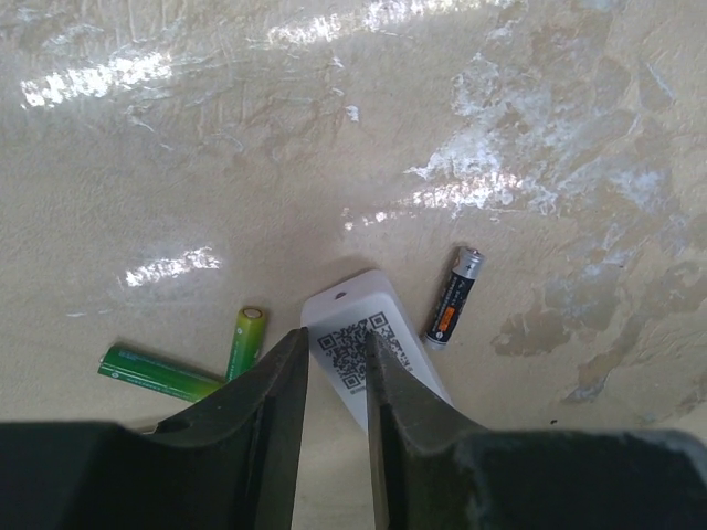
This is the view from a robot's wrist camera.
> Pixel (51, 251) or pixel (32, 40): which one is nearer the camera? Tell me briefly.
Pixel (32, 40) is the nearer one.
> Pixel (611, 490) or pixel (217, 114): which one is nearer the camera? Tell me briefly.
Pixel (611, 490) is the nearer one.
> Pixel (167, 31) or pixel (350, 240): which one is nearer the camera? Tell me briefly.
Pixel (167, 31) is the nearer one.
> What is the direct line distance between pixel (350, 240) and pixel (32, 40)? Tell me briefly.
The distance is about 4.3 in.
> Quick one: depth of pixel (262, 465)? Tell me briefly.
Depth: 3.1 in.
